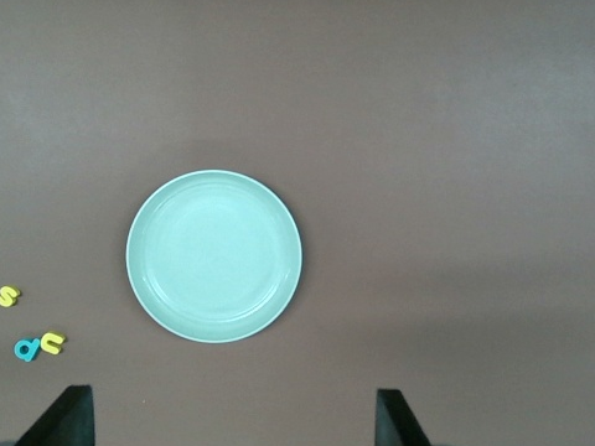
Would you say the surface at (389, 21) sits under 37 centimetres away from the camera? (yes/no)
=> no
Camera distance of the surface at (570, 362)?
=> about 60.9 centimetres
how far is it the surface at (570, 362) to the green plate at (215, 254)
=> about 45.9 centimetres
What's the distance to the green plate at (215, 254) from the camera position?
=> about 55.9 centimetres
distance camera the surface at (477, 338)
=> about 59.7 centimetres
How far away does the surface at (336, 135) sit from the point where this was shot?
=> about 56.1 centimetres
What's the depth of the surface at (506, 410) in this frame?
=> about 60.9 centimetres
